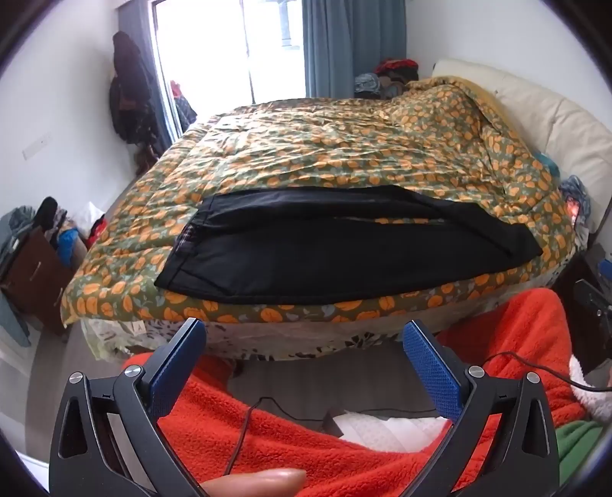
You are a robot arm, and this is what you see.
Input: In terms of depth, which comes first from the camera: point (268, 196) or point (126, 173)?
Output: point (268, 196)
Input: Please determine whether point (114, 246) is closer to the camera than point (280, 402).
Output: yes
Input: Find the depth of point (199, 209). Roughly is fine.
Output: approx. 59 cm
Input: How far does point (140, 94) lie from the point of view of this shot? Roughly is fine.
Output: approx. 155 cm
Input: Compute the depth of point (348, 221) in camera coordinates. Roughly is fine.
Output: approx. 52 cm
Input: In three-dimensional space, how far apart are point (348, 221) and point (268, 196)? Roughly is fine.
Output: approx. 23 cm
